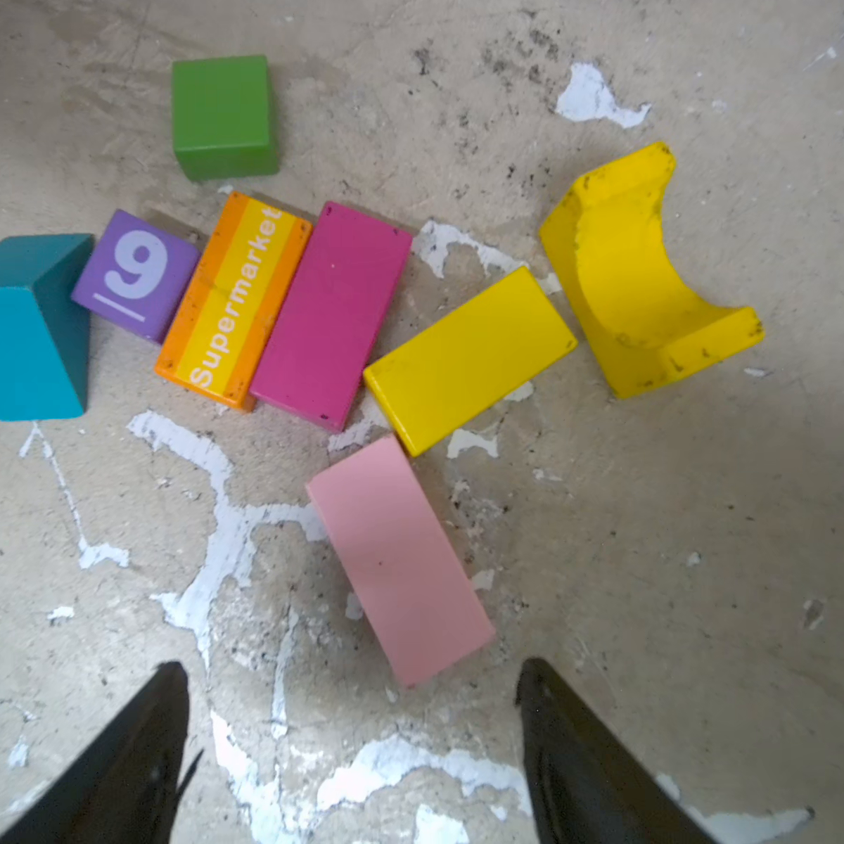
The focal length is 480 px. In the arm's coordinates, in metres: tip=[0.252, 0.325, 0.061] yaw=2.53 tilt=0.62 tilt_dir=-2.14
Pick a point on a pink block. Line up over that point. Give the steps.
Pink block: pixel (396, 560)
Spot straight below the gripper: (351, 623)
Offset right in the image ≈ 0.013 m
Offset up in the image ≈ 0.019 m
Image right, in the arm's axes = (cos(yaw), sin(yaw)) = (cos(2.53), sin(2.53)) = (-0.819, 0.574)
Image up, in the arm's axes = (-sin(yaw), cos(yaw)) = (-0.574, -0.819)
Move = offset right × image right + offset up × image up = 0.013 × (-0.819, 0.574) + 0.019 × (-0.574, -0.819) = (-0.022, -0.008) m
New position = tip + move = (0.252, 0.325) + (-0.022, -0.008) = (0.230, 0.317) m
Distance to move = √((-0.022)² + (-0.008)²) = 0.023 m
Already lined up (within 0.02 m)? 0.023 ≥ 0.02, so no
